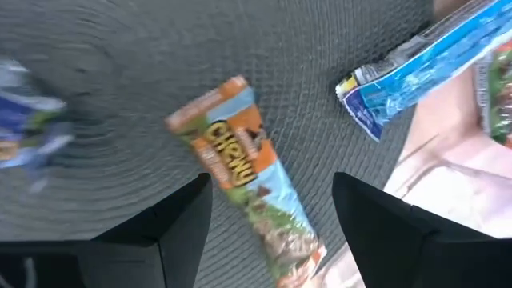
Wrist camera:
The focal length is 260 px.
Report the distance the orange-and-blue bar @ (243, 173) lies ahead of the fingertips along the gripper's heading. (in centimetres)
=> 2cm.
